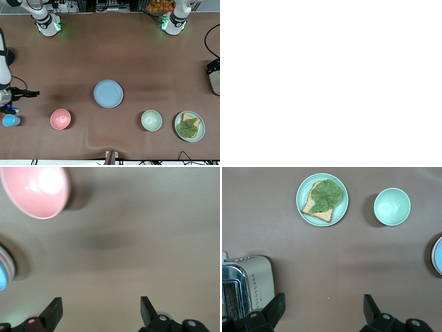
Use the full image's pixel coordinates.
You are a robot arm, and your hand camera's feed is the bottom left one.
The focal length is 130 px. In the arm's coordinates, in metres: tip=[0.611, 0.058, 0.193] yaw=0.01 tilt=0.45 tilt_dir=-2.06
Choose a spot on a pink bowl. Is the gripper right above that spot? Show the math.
Pink bowl: at (35, 189)
Where the gripper would land: (123, 235)
Error right in the image: about -0.204 m
Error up in the image: about 0.108 m
Image right, in the arm's axes = (cos(yaw), sin(yaw)) = (cos(0.01), sin(0.01)) = (1.000, 0.010)
Image up, in the arm's axes = (-sin(yaw), cos(yaw)) = (-0.010, 1.000)
Move = error right * image right + error up * image up = -0.204 * (1.000, 0.010) + 0.108 * (-0.010, 1.000) = (-0.205, 0.106) m
New position = tip + move = (0.611, 0.058) + (-0.205, 0.106) = (0.406, 0.164) m
Length of the move = sqrt((-0.205)^2 + 0.106^2) = 0.231 m
Lined up (within 0.02 m)? 0.231 >= 0.02, so no
